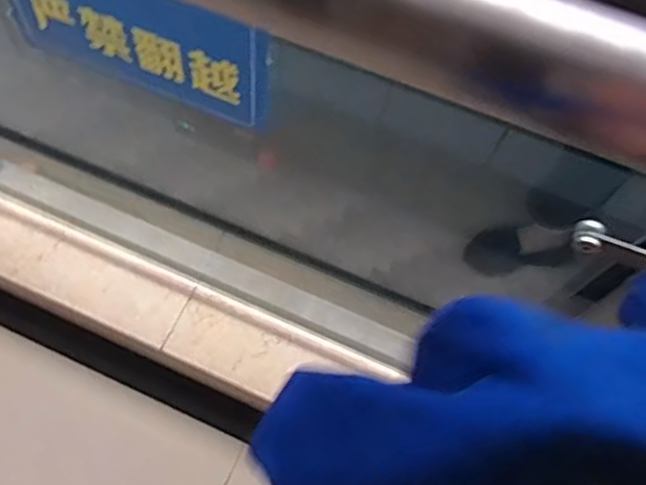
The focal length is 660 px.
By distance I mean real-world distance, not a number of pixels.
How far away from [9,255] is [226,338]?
1.549 feet

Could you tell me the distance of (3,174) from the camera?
52.18 inches

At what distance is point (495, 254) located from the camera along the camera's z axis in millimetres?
1425

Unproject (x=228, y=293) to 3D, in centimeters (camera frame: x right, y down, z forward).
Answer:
(-18.8, 9.9, 128.1)

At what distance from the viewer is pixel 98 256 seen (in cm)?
128.0

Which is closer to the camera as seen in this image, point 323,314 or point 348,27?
point 348,27

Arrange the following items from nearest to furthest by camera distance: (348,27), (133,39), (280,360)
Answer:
(348,27), (133,39), (280,360)

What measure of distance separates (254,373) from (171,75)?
0.70 meters

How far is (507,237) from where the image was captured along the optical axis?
55.28 inches

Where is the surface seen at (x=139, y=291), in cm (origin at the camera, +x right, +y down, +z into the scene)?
(-36.5, 9.6, 127.6)

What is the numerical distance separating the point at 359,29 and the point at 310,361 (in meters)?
0.96

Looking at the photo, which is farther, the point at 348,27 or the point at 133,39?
the point at 133,39

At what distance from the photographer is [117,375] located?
4.295 feet

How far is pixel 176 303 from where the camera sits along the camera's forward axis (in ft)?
4.15

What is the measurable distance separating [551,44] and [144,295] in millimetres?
1085

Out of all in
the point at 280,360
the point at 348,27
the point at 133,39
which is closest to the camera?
the point at 348,27

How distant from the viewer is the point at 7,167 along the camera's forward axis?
1.33 meters

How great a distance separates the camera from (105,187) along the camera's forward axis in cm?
130.1

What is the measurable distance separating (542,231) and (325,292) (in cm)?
45.6

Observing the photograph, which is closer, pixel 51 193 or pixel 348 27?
pixel 348 27

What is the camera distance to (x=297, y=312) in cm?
127.4

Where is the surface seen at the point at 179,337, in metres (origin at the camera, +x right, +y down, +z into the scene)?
(-0.275, 0.180, 1.238)

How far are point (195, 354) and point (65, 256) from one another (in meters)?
0.33
